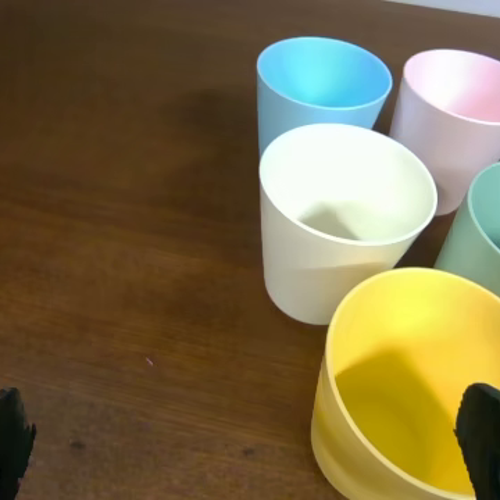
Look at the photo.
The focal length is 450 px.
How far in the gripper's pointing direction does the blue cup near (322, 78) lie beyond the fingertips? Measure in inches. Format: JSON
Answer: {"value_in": 9.2}
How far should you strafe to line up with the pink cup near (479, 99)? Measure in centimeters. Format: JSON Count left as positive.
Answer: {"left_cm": -14.6}
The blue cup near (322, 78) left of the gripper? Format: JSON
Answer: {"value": false}
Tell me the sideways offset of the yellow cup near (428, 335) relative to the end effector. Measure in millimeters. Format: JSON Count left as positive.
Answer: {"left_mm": -74}
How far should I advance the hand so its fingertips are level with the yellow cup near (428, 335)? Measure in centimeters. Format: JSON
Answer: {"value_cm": 7.9}
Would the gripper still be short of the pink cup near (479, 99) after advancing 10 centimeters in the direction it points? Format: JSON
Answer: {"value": true}
